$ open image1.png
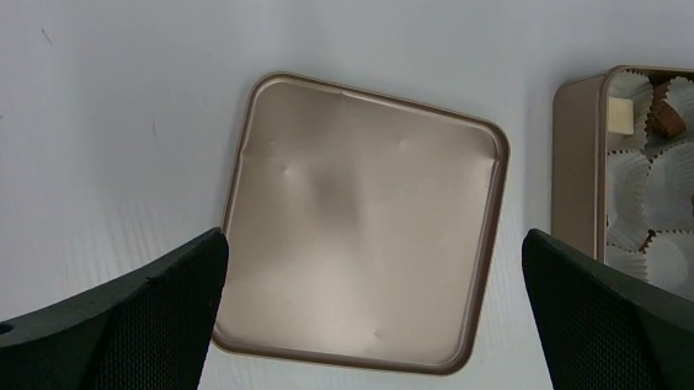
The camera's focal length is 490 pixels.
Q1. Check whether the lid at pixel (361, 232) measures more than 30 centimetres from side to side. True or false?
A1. False

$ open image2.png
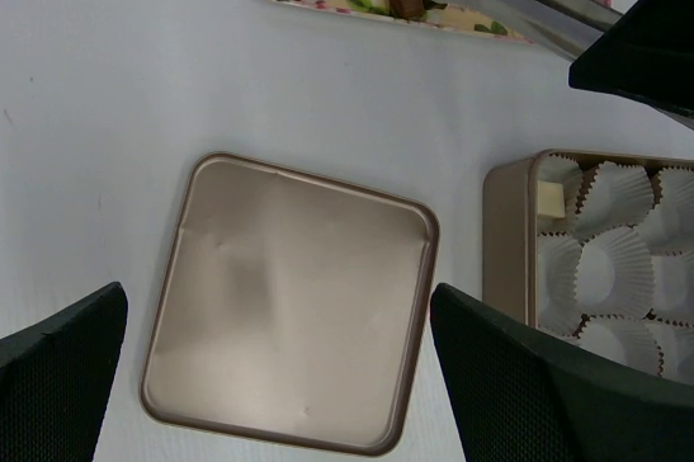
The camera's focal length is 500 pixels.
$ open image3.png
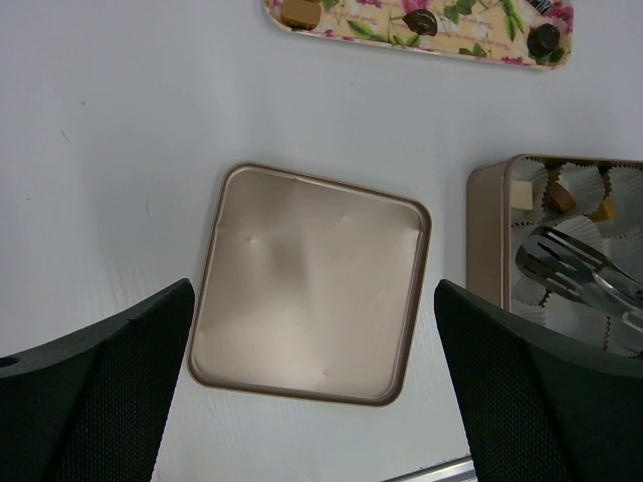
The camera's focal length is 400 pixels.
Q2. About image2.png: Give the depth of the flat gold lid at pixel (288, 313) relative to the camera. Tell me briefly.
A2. I'd say 35.3 centimetres.

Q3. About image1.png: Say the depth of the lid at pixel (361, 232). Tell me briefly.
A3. Approximately 33.7 centimetres.

